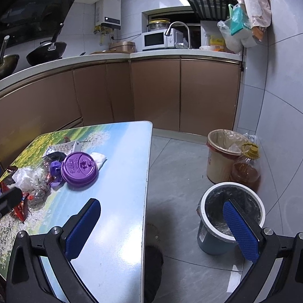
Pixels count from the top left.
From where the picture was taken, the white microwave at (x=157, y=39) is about 128.9cm away.
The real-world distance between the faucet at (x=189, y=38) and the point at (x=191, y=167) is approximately 124.6cm.
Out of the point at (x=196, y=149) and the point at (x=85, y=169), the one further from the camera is the point at (x=196, y=149).
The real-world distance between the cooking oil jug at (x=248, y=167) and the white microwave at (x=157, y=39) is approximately 159.9cm.
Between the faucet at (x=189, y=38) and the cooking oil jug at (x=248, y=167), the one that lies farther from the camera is the faucet.
